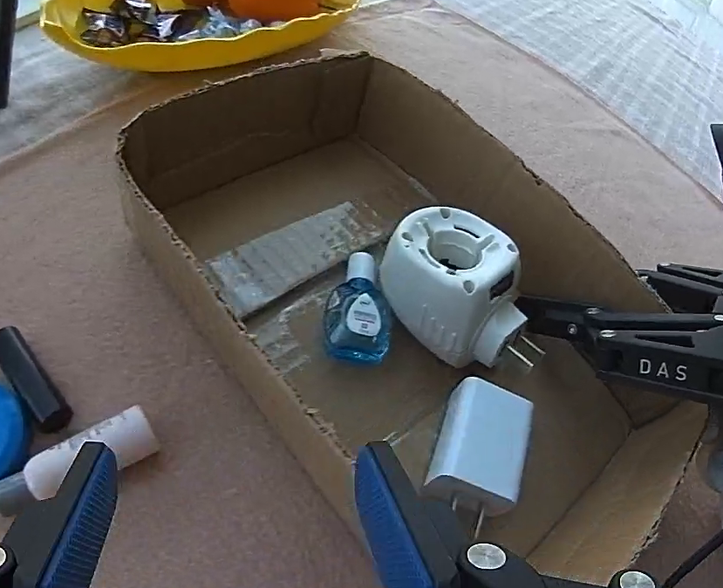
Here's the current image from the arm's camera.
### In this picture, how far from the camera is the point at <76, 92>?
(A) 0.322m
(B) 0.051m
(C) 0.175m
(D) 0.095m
(A) 0.322m

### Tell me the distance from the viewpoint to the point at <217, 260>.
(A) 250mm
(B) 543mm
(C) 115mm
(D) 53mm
(A) 250mm

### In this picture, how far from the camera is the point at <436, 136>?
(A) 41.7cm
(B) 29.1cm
(B) 29.1cm

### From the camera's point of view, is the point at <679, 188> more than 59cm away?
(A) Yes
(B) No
(B) No

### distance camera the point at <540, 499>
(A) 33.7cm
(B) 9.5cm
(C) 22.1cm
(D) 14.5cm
(C) 22.1cm

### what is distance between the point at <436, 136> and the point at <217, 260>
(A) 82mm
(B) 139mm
(B) 139mm

